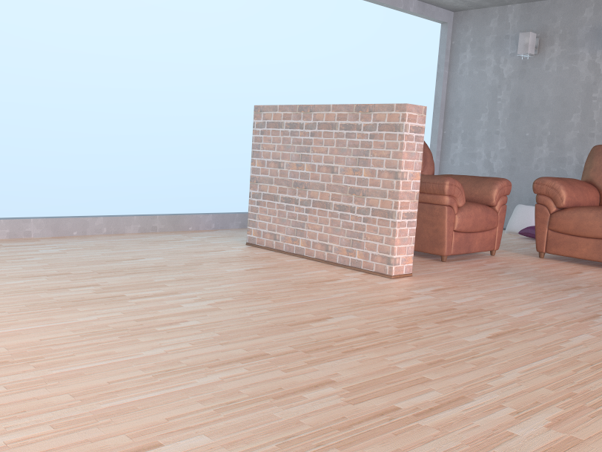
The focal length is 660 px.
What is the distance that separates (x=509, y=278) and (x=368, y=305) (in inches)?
57.7

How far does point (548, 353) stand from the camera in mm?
2660

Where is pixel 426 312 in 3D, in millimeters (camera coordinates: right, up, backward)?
(611, -423, -3216)

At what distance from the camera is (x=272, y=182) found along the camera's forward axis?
189 inches

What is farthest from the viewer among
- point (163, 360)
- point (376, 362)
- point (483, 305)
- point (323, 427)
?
point (483, 305)

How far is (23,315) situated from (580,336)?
2412mm

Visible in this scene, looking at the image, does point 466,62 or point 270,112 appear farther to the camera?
point 466,62

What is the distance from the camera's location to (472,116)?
775 cm

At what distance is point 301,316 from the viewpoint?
2.97 m

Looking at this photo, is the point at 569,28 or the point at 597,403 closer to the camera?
the point at 597,403

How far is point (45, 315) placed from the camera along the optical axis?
8.81 feet

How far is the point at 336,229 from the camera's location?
4.37m

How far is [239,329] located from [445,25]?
620 centimetres

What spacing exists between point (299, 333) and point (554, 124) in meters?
5.34

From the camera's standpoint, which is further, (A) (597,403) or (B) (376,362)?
(B) (376,362)

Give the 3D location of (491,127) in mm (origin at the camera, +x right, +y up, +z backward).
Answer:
(2166, 1119, -7579)

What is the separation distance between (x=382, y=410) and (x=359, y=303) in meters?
1.39

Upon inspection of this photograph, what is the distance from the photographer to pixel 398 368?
2337mm

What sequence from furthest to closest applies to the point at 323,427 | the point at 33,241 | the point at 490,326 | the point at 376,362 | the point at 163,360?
the point at 33,241 → the point at 490,326 → the point at 376,362 → the point at 163,360 → the point at 323,427

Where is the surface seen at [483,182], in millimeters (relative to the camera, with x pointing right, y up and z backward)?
(1447, 341, -5299)

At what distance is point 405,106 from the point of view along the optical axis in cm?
394

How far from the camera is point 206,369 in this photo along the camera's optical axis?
218 centimetres

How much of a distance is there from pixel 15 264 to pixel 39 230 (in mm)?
1088
